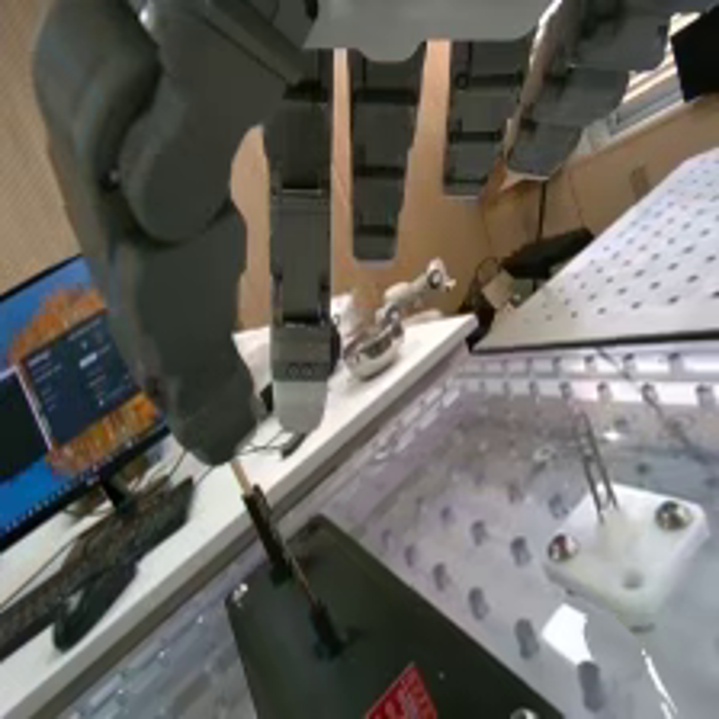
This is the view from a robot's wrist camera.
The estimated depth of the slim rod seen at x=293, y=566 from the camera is 17 cm.
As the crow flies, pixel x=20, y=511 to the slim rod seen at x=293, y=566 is 89 cm.
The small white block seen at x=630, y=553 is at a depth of 14 cm.
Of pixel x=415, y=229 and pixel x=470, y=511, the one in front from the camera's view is pixel x=470, y=511.
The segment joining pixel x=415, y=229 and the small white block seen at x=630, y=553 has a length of 313 cm.
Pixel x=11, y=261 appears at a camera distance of 223 cm.
